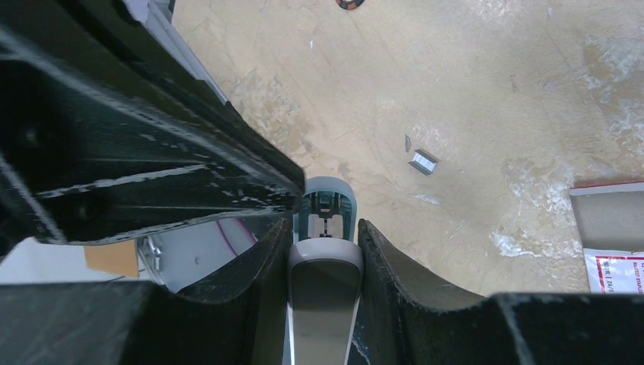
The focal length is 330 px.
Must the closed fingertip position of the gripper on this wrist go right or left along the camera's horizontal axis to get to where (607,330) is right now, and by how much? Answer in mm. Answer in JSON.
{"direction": "right", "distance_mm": 29}

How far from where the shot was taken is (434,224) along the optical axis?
0.929ft

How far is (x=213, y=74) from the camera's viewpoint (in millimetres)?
469

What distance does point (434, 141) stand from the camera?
0.268 meters

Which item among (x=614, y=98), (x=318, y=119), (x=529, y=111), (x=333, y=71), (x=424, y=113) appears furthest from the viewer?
(x=318, y=119)

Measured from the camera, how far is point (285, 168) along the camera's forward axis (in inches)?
4.60

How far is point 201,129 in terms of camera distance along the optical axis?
0.097m

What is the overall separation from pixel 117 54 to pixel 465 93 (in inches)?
8.90

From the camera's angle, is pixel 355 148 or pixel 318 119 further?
pixel 318 119

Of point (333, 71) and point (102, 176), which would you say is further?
point (333, 71)

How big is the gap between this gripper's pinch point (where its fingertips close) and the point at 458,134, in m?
0.162

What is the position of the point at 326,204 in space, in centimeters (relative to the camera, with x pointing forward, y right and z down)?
(14.6, 0.0, 0.8)

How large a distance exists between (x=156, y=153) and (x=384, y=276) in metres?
0.078

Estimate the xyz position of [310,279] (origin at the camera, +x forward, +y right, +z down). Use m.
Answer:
(0.118, -0.006, 0.033)

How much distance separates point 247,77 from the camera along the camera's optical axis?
41.7 centimetres

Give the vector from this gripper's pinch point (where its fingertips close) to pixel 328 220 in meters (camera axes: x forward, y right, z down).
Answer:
(-0.006, 0.002, -0.012)

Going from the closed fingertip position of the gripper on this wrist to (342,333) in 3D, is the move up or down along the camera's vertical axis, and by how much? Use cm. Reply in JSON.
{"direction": "down", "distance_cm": 3.5}

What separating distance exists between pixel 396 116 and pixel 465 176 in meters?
0.078

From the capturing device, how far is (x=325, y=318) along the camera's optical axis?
13.2 centimetres

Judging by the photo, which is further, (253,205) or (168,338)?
(253,205)

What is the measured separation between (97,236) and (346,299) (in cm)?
9.0

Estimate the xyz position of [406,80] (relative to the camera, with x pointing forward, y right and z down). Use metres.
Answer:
(0.274, 0.066, -0.089)

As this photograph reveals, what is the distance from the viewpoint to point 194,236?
59.0cm

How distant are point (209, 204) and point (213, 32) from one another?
41.2 cm

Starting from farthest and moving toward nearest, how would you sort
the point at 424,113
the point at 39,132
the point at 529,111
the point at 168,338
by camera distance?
the point at 424,113 → the point at 529,111 → the point at 39,132 → the point at 168,338

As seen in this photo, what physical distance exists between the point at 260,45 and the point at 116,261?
61.9cm

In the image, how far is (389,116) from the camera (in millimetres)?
292
